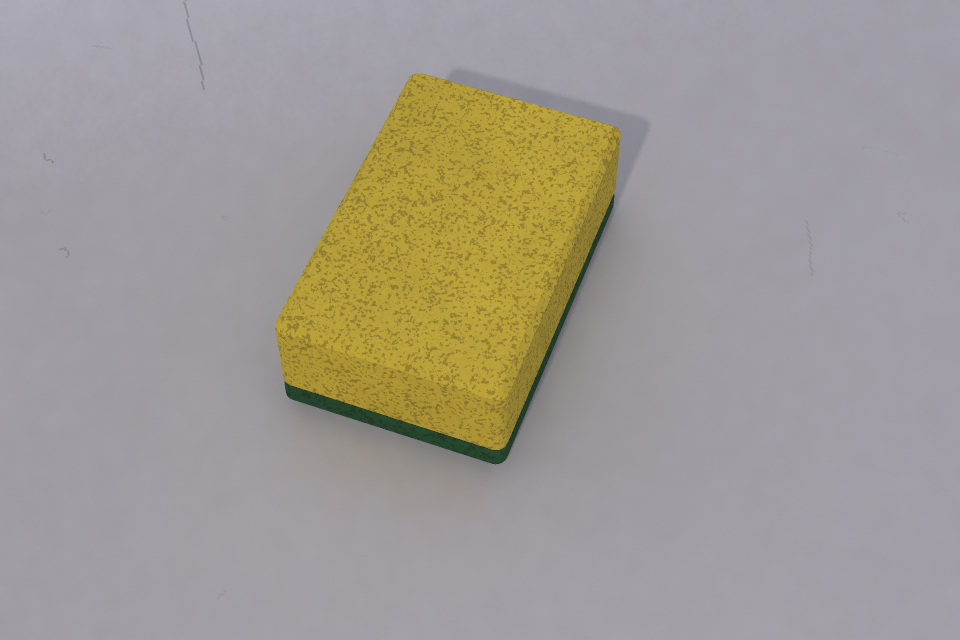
If I'm looking through this camera, how far away is the spot at pixel [531, 271] (inches)? Leave out the unit.
17.2
I want to know how far the sponge at [450, 267] is from the camera. (Unit: inches) Leave out the unit.
17.2
What's the depth to the spot at pixel [505, 474] (inches)? Leave out the unit.
17.3
distance camera the spot at pixel [718, 120]
(Unit: inches) Leave out the unit.
20.1
Do you think the spot at pixel [574, 599] or the spot at pixel [41, 147] is closer to the camera?
spot at pixel [574, 599]
The spot at pixel [505, 474] and the sponge at [450, 267]: distance (inches)? Leave out the unit.
2.2
